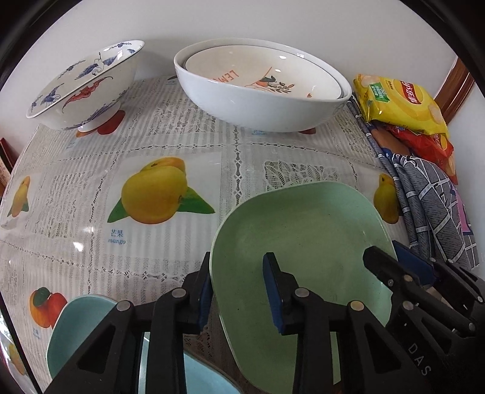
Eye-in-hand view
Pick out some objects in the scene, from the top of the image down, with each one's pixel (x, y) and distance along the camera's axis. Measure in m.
large white bowl: [275, 71], 0.214 m
white bowl with orange print: [262, 85], 0.212 m
large white bowl: [256, 109], 0.129 m

